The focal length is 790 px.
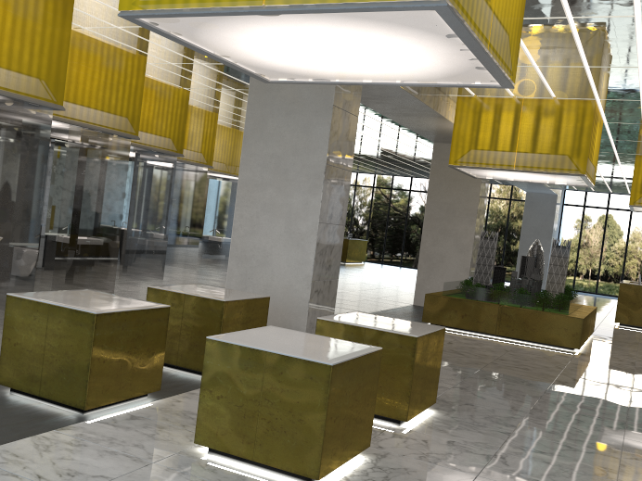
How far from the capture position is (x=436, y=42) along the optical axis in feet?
25.0

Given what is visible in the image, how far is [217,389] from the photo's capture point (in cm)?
756

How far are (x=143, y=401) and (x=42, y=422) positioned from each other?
166 centimetres

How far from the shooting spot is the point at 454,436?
10.1 metres

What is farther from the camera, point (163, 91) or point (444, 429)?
point (163, 91)

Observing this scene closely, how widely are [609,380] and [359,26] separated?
11.6 m

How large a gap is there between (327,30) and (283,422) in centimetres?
362

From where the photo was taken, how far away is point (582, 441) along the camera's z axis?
11.0 meters

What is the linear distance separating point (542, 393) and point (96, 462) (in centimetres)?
908

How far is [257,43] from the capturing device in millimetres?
8208

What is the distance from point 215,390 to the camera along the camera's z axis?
757 cm

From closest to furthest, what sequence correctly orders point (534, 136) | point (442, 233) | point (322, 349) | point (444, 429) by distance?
point (322, 349)
point (444, 429)
point (534, 136)
point (442, 233)

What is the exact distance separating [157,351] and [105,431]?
1.66 m

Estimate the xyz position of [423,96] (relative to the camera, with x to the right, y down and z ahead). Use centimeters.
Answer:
(227, -329, 1894)

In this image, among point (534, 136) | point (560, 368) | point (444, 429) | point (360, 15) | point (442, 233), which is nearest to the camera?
point (360, 15)

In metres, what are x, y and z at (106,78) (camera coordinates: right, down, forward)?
(-4.85, -3.72, 17.51)

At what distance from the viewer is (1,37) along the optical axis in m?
12.2

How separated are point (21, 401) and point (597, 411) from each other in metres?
8.84

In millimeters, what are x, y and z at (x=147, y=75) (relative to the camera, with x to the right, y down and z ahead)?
(-4816, -4655, 21774)

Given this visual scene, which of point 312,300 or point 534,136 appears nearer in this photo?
point 312,300

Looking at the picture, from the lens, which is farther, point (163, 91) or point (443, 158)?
point (443, 158)

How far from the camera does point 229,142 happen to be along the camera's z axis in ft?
110

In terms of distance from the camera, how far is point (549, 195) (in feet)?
157
